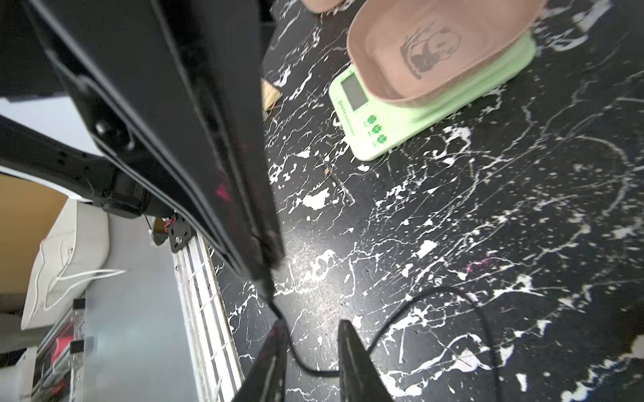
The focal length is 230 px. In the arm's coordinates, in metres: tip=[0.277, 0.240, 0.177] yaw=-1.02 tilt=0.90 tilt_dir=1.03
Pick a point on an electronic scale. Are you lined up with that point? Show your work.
Electronic scale: pixel (379, 124)
Going straight down, the gripper lands at: (394, 302)
Offset right in the image ~ 0.004 m
Offset up in the image ~ 0.182 m
Image right, in the arm's axes = (cos(yaw), sin(yaw)) = (cos(-1.02), sin(-1.02)) = (0.523, -0.852)
Image up, in the arm's axes = (-sin(yaw), cos(yaw)) = (0.852, 0.523)
Move = offset right * image right + offset up * image up = 0.004 * (0.523, -0.852) + 0.182 * (0.852, 0.523) = (0.157, 0.092) m
Goal = tip + move = (0.277, 0.240) + (0.157, 0.092) = (0.434, 0.332) m
Length of the move = sqrt(0.157**2 + 0.092**2) = 0.182 m
Lined up (within 0.02 m)? 0.182 >= 0.02, so no
